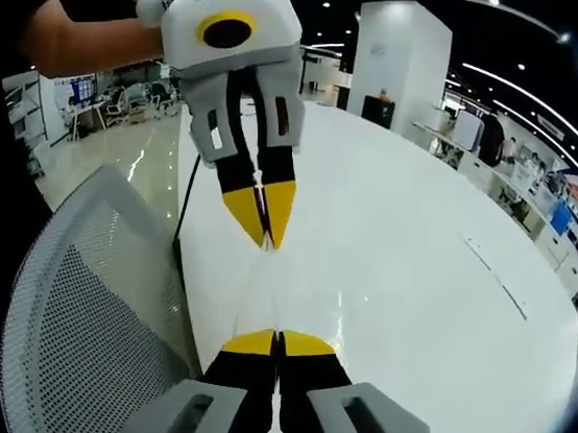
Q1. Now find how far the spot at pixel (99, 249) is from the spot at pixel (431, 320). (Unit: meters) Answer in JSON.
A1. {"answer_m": 0.447}

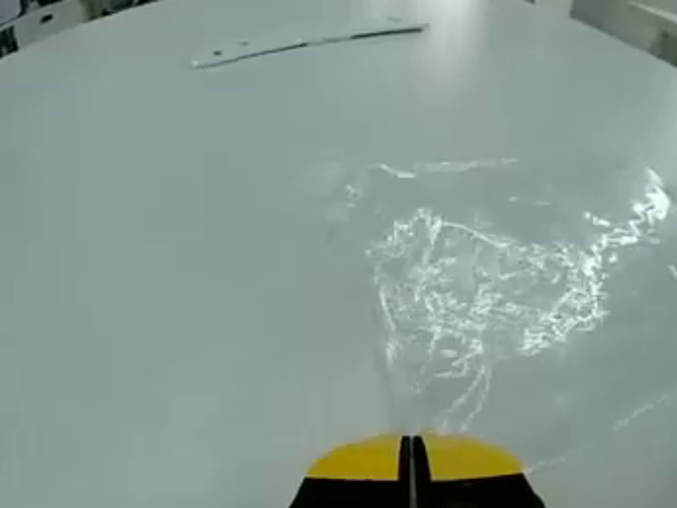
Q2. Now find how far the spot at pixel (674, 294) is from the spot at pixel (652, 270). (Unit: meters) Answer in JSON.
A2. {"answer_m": 0.019}

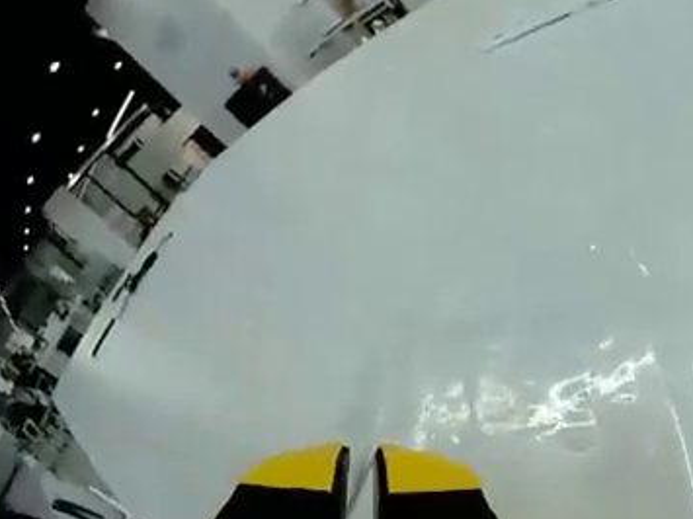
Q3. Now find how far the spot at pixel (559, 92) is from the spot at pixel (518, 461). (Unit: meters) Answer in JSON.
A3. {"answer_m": 0.276}

